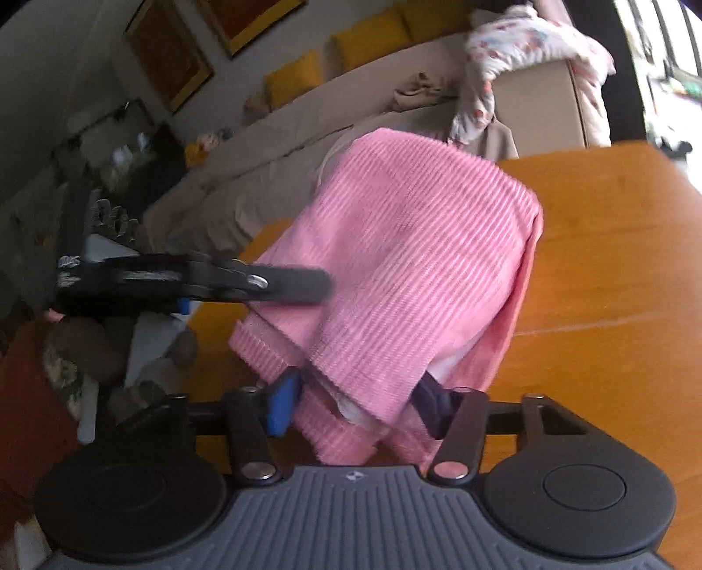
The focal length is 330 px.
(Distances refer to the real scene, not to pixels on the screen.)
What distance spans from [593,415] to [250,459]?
0.143m

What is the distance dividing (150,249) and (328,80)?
1.555 meters

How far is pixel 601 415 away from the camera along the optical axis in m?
0.111

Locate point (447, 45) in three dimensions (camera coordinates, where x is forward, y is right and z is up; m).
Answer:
(1.016, 0.386, 1.043)

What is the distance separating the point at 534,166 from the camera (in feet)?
0.970

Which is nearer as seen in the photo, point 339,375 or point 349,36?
point 339,375

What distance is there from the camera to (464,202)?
162 millimetres

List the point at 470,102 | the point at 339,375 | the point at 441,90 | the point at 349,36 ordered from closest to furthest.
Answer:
1. the point at 339,375
2. the point at 470,102
3. the point at 441,90
4. the point at 349,36

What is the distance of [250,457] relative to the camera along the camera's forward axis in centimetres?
6.1

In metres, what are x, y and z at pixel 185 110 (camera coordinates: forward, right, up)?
(2.028, -1.328, 1.478)

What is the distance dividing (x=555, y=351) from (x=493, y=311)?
0.043 metres

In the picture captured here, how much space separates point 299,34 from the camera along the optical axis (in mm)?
1369

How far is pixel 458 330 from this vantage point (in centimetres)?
13.2

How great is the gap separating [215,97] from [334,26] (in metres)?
1.054

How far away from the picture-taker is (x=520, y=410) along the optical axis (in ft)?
0.264

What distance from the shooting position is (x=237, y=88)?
1.756 m

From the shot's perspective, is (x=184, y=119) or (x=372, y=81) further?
(x=184, y=119)

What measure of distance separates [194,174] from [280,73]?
1.056 m

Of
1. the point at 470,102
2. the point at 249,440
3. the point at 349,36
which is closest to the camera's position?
the point at 249,440

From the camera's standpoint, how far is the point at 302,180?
1.110 meters

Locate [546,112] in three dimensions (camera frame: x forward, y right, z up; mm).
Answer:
(596, 463, 446)

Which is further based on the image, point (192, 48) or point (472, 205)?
point (192, 48)

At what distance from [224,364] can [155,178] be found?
257.8 centimetres
